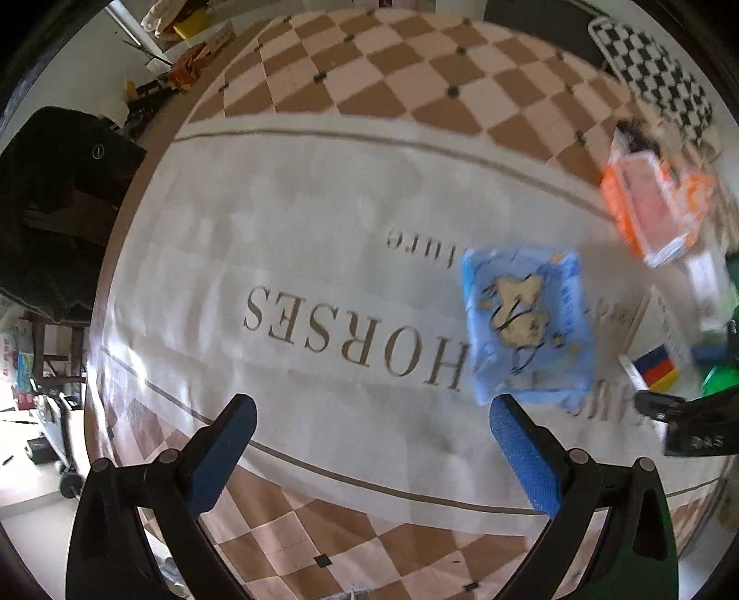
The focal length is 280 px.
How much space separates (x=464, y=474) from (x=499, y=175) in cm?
18.8

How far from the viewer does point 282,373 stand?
155 millimetres

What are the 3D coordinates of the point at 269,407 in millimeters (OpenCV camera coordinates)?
(-60, 56, 154)

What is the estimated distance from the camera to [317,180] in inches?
6.58

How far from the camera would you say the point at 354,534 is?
0.140 meters

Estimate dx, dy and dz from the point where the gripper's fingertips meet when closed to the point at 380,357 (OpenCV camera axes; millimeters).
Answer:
(6, -10, 21)

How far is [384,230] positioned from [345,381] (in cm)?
8.9

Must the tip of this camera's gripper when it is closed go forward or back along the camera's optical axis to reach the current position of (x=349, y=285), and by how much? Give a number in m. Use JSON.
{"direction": "forward", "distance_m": 0.027}

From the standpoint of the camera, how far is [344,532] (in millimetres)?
141

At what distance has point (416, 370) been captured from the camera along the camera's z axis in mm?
149

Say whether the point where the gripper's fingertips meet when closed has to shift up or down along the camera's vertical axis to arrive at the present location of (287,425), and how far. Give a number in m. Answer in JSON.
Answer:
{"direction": "down", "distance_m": 0.031}

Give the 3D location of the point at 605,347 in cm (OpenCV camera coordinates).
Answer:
(15.5, 2.3, 13.8)

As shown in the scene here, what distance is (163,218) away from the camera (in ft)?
0.585

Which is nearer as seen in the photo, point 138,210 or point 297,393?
point 297,393

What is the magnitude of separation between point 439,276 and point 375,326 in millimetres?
45

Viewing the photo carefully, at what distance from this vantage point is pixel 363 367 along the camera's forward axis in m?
0.152

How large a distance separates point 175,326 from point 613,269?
1.020 feet

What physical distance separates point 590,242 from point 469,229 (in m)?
0.092

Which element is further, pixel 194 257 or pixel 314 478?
pixel 194 257

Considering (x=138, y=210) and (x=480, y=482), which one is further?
(x=138, y=210)

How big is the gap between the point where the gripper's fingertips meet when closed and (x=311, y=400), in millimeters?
42

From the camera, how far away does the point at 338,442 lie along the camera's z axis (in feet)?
0.486

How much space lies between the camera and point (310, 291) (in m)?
0.159

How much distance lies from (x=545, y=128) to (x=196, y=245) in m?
0.282

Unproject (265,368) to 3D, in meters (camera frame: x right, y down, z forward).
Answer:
(-0.062, 0.033, 0.157)
